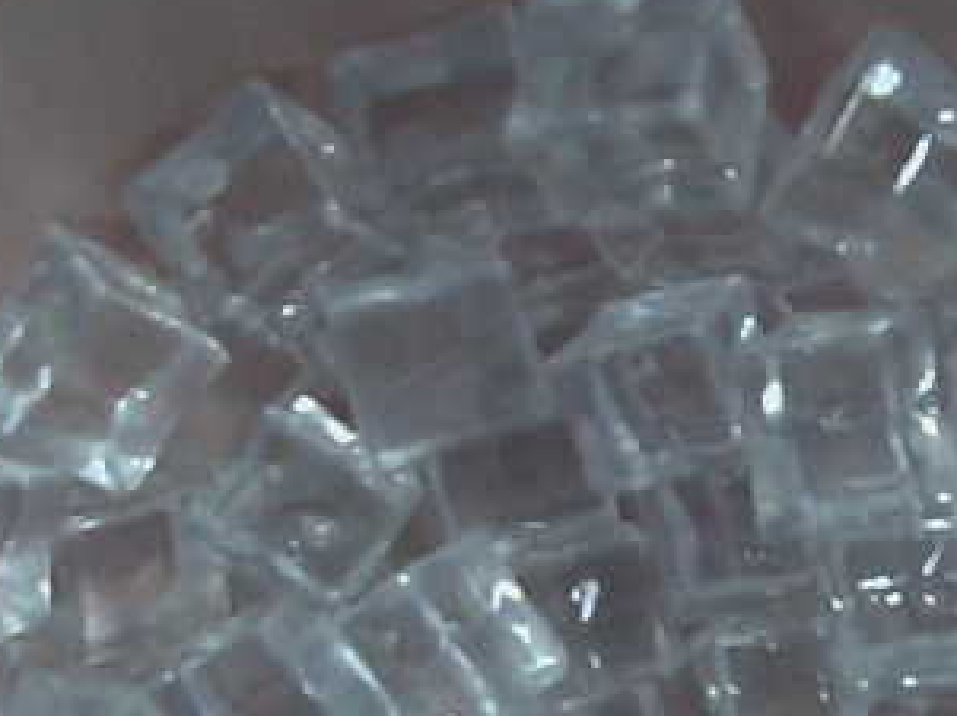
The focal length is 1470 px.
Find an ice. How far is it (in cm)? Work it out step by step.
Location: (81, 370)
Endpoints: (17, 455), (142, 275)
Apparent size = √((142 - 17)² + (455 - 275)²) = 219 px
Physical size ≈ 2.6 cm
Depth = focal length · physical size / apparent size = 1470 · 2.6 / 219 = 17.5 cm
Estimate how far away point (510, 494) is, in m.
0.188
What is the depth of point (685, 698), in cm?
20.0
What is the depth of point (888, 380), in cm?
17.8
